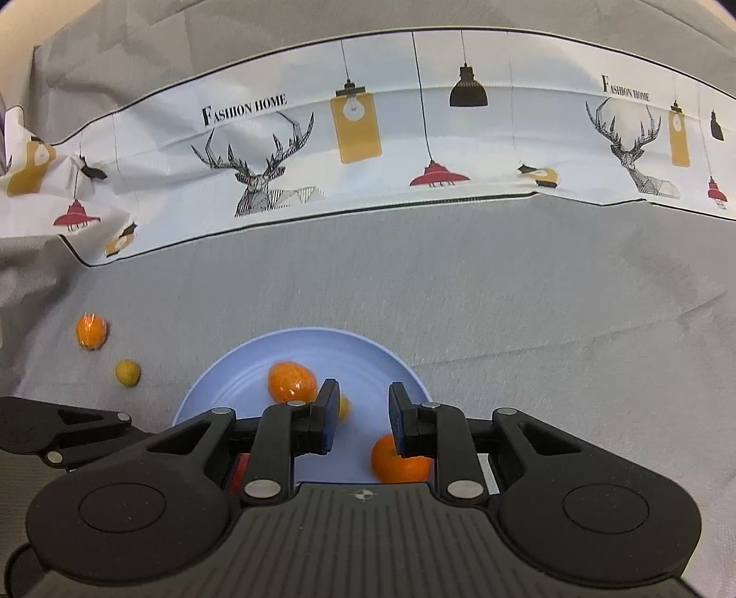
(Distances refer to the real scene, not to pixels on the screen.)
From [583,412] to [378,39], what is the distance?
0.502 metres

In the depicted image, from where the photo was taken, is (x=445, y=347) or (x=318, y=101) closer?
(x=445, y=347)

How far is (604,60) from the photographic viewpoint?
34.3 centimetres

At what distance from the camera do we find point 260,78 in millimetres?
397

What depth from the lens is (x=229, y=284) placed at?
13.90 inches

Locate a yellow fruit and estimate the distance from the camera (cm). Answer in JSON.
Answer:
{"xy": [128, 372], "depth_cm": 27.0}

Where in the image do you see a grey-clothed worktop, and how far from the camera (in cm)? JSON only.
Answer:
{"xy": [505, 300], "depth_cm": 30.2}

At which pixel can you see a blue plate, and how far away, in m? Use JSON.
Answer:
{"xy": [349, 350], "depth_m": 0.269}

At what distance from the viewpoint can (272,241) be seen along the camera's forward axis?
1.273 ft

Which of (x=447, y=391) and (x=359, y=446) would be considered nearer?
(x=359, y=446)

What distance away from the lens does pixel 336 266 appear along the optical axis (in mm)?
352

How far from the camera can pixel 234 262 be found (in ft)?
1.226

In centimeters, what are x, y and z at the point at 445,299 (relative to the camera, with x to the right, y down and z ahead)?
(7.4, -0.8, 31.1)

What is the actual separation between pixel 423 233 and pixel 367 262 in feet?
0.240

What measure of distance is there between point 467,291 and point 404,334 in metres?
0.076

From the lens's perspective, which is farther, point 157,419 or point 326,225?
point 326,225

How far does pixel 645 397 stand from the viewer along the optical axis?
0.216 metres

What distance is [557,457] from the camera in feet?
0.204

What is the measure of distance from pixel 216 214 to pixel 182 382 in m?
0.260

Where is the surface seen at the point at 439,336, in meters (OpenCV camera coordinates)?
(0.063, 0.024, 0.287)
